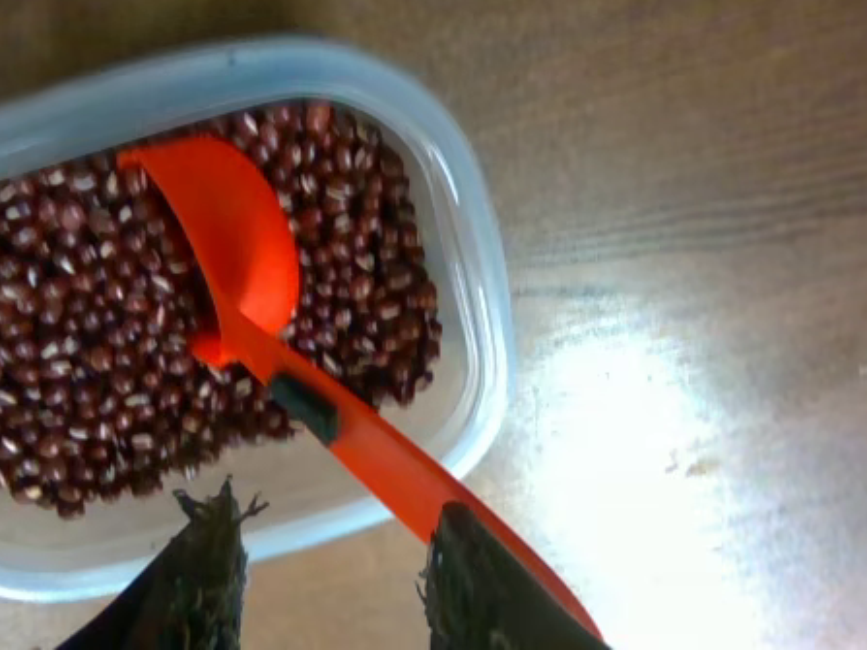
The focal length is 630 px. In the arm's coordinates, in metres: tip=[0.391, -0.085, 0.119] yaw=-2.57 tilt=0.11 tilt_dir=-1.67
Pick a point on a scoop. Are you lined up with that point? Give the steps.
Scoop: at (208, 181)
Where the gripper would land: (324, 326)
Gap right in the picture ≈ -0.027 m
Gap up in the picture ≈ 0.041 m
Picture right, in the arm's axes = (cos(yaw), sin(yaw)) = (cos(-2.57), sin(-2.57)) = (-0.841, -0.541)
Picture up, in the arm's axes = (-sin(yaw), cos(yaw)) = (0.541, -0.841)
Move = gap right × picture right + gap up × picture up = -0.027 × (-0.841, -0.541) + 0.041 × (0.541, -0.841) = (0.045, -0.020) m
New position = tip + move = (0.391, -0.085) + (0.045, -0.020) = (0.436, -0.105) m
Distance to move = √(0.045² + (-0.020)²) = 0.049 m
Lined up (within 0.02 m)? 0.049 ≥ 0.02, so no
